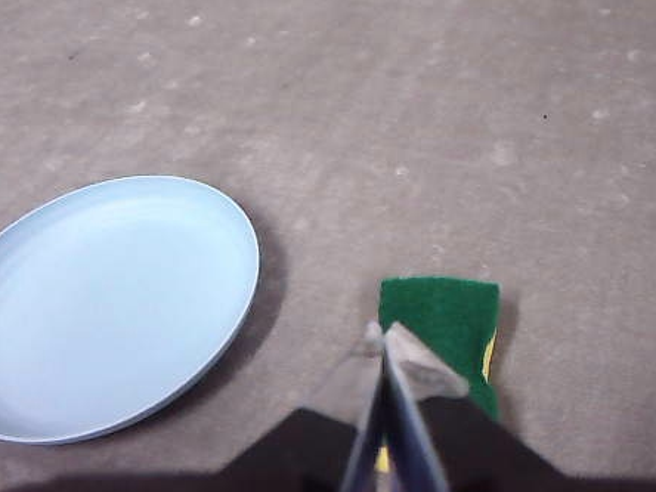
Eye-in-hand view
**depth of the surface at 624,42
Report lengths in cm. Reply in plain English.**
The surface at 624,42 is at a depth of 54.4 centimetres.

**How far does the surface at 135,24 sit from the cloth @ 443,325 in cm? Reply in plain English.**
The surface at 135,24 lies at a distance from the cloth @ 443,325 of about 50.7 centimetres.

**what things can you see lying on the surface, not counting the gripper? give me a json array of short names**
["plate", "sponge"]

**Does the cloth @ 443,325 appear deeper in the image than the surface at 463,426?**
yes

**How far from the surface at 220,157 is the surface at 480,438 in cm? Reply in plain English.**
The vector from the surface at 480,438 to the surface at 220,157 has a length of 46.5 centimetres.

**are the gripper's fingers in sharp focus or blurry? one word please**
blurry

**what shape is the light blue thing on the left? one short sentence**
it's round, though it looks oval from this angle.

